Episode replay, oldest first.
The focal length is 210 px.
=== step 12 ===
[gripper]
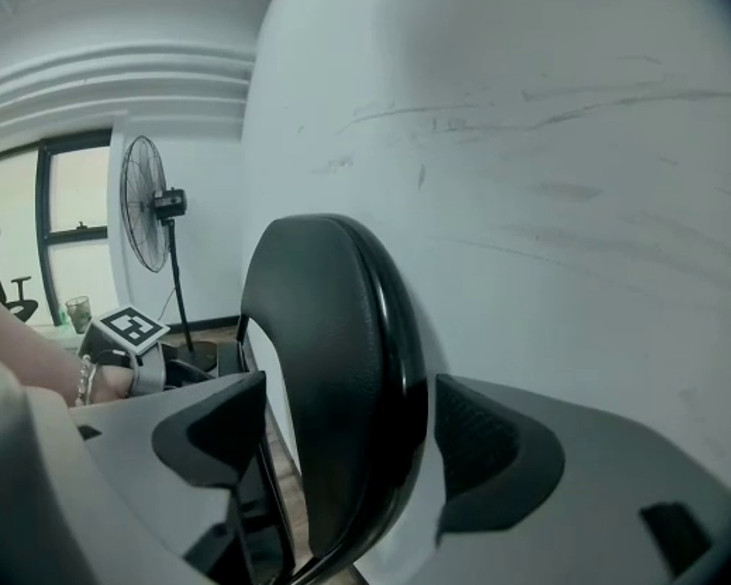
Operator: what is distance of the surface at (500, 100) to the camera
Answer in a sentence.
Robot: The depth of the surface at (500, 100) is 0.065 metres.
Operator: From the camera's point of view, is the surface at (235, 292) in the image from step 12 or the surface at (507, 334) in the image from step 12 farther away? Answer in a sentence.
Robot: Comparing the surface at (507, 334) in the image from step 12 with the surface at (235, 292) in the image from step 12, the object at greater depth is the surface at (235, 292) in the image from step 12.
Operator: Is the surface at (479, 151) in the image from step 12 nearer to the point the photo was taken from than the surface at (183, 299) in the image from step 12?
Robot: Yes.
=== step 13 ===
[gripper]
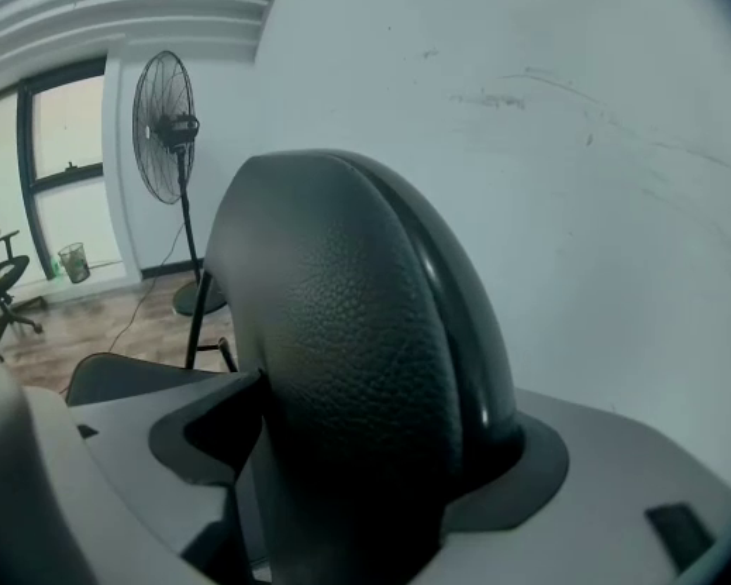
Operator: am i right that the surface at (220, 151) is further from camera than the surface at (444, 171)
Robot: Yes.
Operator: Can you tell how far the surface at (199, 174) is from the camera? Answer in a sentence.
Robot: Measured from the camera, the surface at (199, 174) is 1.107 metres away.
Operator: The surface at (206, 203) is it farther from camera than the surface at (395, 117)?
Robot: Yes.
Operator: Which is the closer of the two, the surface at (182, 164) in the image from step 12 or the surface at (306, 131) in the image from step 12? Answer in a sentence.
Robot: Out of the surface at (182, 164) in the image from step 12 and the surface at (306, 131) in the image from step 12, closest to the camera is the surface at (306, 131) in the image from step 12.
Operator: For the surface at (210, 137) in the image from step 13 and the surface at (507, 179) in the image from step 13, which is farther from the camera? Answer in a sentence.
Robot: Of the surface at (210, 137) in the image from step 13 and the surface at (507, 179) in the image from step 13, the one sitting further away is the surface at (210, 137) in the image from step 13.
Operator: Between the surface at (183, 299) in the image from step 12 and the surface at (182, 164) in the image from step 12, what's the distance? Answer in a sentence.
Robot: From the surface at (183, 299) in the image from step 12 to the surface at (182, 164) in the image from step 12 it is 1.065 metres.
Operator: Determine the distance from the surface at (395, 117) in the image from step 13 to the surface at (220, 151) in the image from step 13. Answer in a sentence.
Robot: In the real scene, the surface at (395, 117) in the image from step 13 and the surface at (220, 151) in the image from step 13 are separated by 1.516 metres, point to point.
